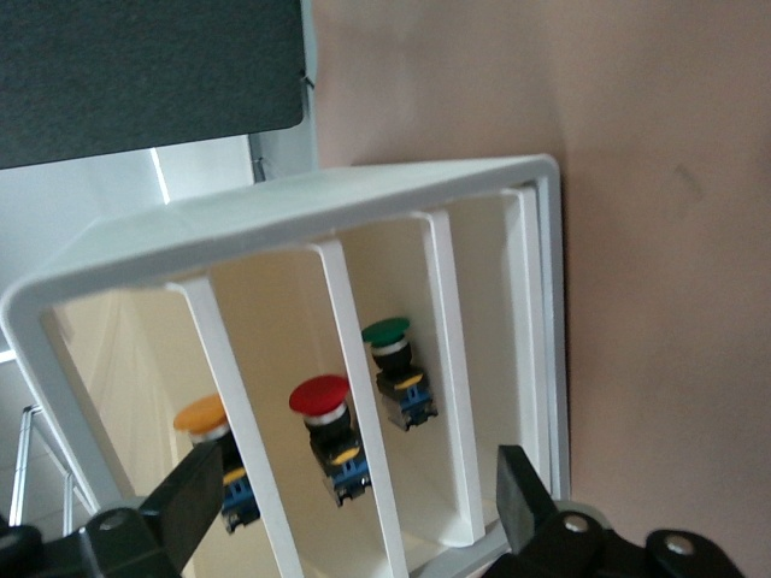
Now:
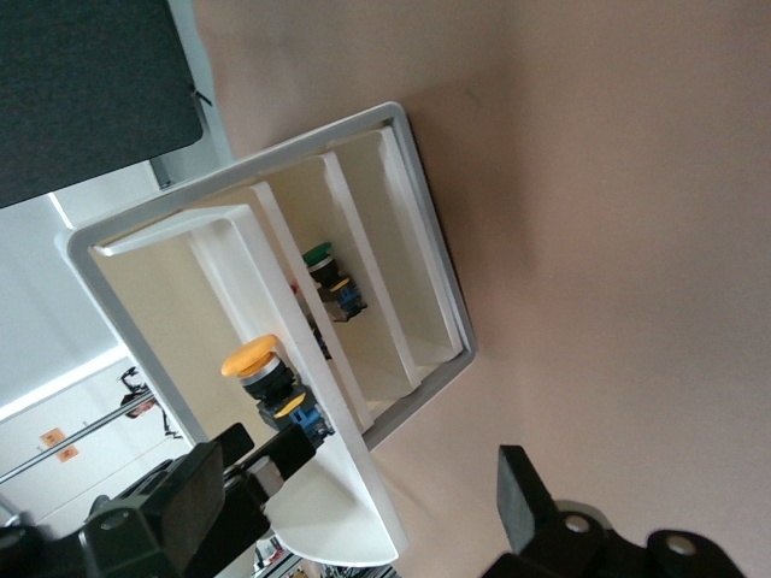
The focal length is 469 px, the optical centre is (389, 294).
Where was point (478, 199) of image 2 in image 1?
[642, 323]
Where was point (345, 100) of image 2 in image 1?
[472, 133]
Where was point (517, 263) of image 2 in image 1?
[679, 431]
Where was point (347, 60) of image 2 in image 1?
[490, 82]
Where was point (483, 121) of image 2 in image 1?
[695, 219]
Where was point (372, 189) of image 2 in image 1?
[483, 262]
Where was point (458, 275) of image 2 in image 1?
[571, 402]
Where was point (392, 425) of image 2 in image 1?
out of view
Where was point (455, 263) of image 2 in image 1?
[573, 387]
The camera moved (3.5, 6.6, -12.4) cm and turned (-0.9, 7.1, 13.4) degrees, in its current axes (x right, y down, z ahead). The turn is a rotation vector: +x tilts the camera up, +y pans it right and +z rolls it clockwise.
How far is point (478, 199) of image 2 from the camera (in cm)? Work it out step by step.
Match in image 1: (642, 323)
Lens distortion: small
Corrected for the turn = (642, 323) rotated by (0.9, -7.1, -13.4) degrees = (571, 265)
Shift in x = 571 - 478 = 93 px
Pixels from centre = 571 - 389 = 182 px
Depth = (focal length × move right - pixels from centre × move ahead) / shift = (469 × 3.5 - 182 × (-12.4)) / 93 = (1641.5 - (-2256.8)) / 93 = 3898.3 / 93 = 41.9 cm
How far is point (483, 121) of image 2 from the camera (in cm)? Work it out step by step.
Match in image 1: (695, 219)
Lens distortion: small
Corrected for the turn = (695, 219) rotated by (0.9, -7.1, -13.4) degrees = (595, 158)
Shift in x = 595 - 483 = 112 px
Pixels from centre = 595 - 389 = 206 px
Depth = (focal length × move right - pixels from centre × move ahead) / shift = (469 × 3.5 - 206 × (-12.4)) / 112 = (1641.5 - (-2554.4)) / 112 = 4195.9 / 112 = 37.5 cm
